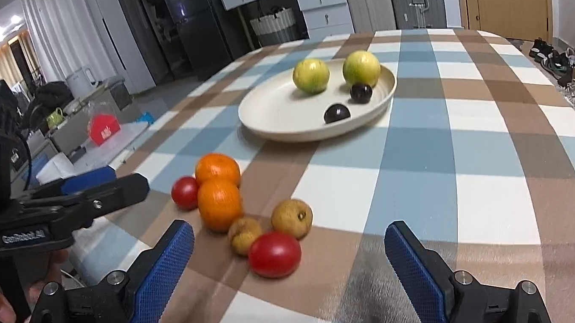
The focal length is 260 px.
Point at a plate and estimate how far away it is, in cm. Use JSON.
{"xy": [276, 109], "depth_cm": 34.6}
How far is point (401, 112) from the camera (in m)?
0.266
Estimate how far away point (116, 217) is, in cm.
25.9
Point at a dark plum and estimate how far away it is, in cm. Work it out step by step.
Location: (337, 111)
Opposite edges: (323, 116), (348, 108)
Size in pixels = √((348 - 323)² + (116 - 108)²) = 26 px
Actual size ≈ 2.6 cm
Depth = focal length · actual size / size in pixels = 260 · 2.6 / 26 = 26.0 cm
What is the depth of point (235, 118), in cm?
37.2
